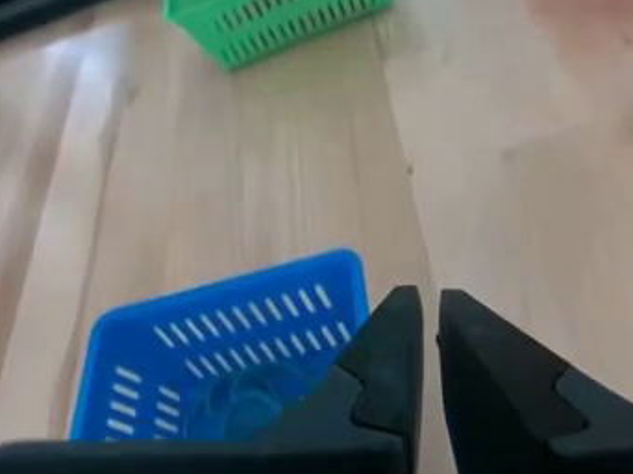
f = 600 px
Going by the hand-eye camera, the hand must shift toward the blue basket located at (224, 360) down.
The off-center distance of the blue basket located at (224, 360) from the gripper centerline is 7.5 cm left.
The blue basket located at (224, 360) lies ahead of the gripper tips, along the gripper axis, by 12.3 cm.
